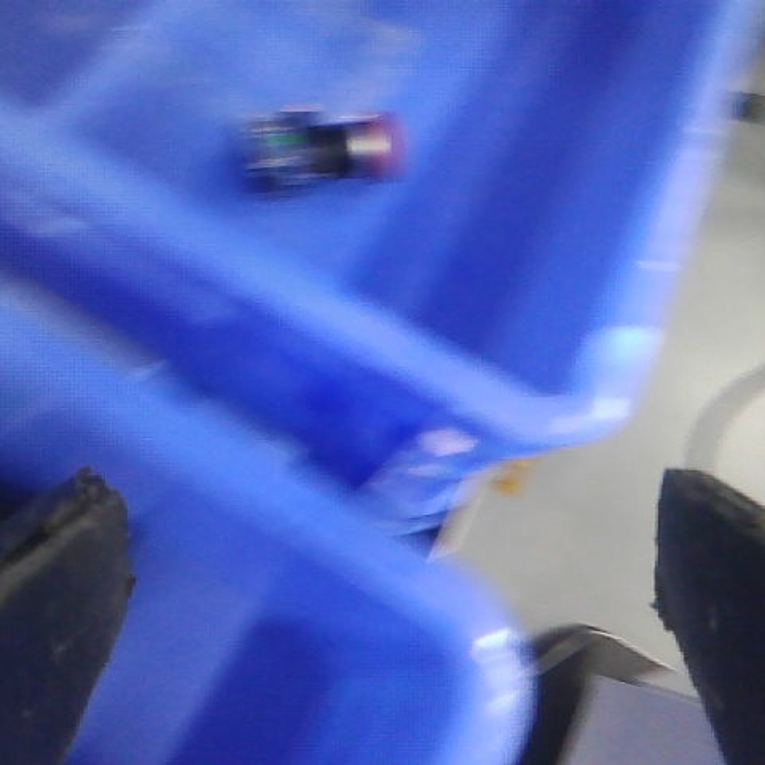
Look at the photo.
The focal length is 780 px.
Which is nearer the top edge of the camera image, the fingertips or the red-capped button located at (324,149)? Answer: The red-capped button located at (324,149) is closer to the top edge than the fingertips.
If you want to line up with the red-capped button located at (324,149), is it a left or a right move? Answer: My answer: left.
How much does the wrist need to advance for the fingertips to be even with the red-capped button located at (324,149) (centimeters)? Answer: 31.0 centimeters ahead.
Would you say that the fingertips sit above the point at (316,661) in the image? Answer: Yes.
